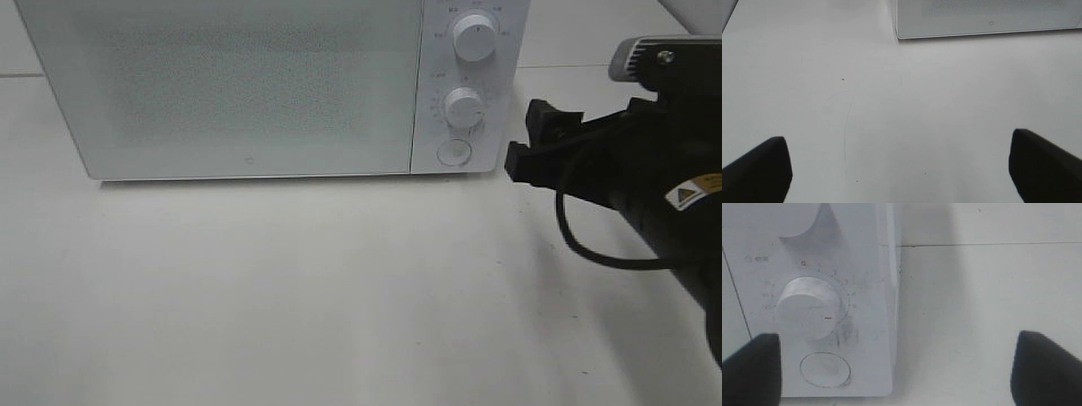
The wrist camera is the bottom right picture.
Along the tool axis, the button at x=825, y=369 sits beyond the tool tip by 5.5 in.
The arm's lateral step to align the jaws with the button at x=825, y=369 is 1.9 in left.
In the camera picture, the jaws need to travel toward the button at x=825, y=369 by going down.
